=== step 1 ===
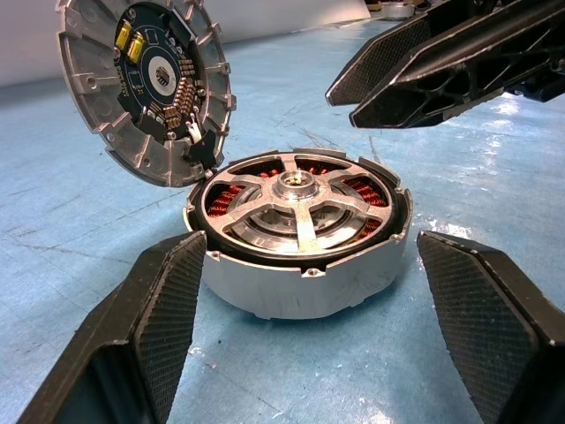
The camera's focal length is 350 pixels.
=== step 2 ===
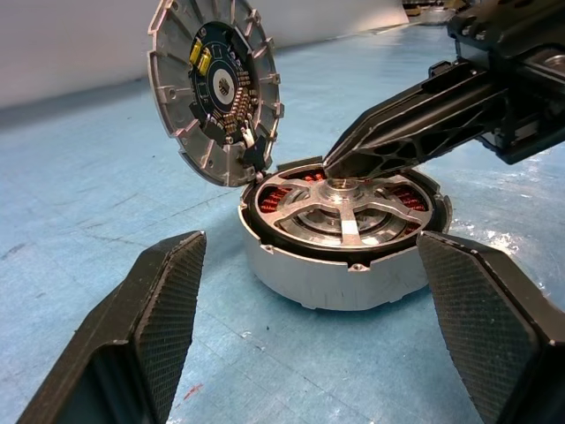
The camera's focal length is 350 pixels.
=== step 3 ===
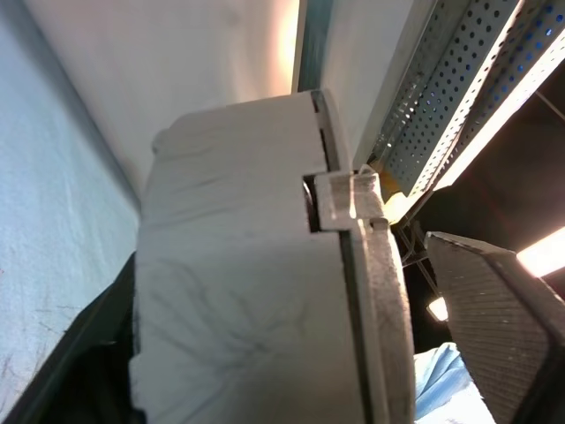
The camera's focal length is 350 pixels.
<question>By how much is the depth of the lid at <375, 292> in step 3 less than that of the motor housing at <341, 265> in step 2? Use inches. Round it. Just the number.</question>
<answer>2</answer>
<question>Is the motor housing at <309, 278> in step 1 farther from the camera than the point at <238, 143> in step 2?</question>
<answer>no</answer>
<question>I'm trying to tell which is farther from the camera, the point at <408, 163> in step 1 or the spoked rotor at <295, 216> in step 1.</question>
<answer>point at <408, 163> in step 1</answer>
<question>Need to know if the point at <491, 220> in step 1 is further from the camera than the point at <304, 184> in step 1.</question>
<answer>yes</answer>
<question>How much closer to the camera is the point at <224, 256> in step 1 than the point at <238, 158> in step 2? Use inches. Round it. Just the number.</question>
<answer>2</answer>
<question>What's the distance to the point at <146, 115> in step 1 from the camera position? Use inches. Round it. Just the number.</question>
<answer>5</answer>
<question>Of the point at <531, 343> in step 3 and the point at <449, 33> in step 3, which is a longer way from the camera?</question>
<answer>point at <449, 33> in step 3</answer>
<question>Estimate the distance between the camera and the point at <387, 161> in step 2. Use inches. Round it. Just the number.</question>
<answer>6</answer>
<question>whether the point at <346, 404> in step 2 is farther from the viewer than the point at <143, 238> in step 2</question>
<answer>no</answer>
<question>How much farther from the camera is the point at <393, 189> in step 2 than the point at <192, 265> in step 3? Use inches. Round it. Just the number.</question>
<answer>4</answer>
